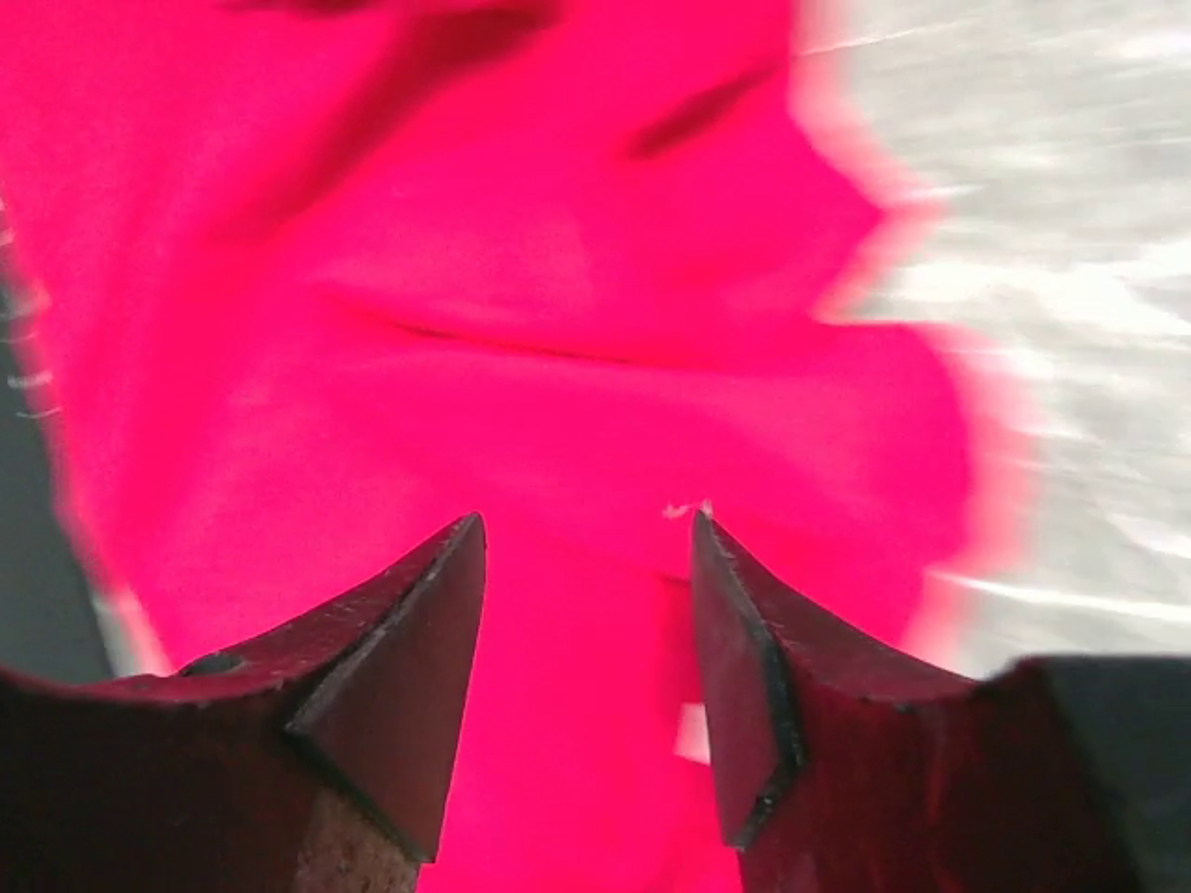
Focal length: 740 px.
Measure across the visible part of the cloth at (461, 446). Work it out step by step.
True span: about 33.8 cm
Edge pixels: (54, 446), (968, 446)
Span in pixels = 968 - 54 = 914 px
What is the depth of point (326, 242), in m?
0.253
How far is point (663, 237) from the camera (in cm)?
24.4
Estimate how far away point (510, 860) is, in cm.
28.4
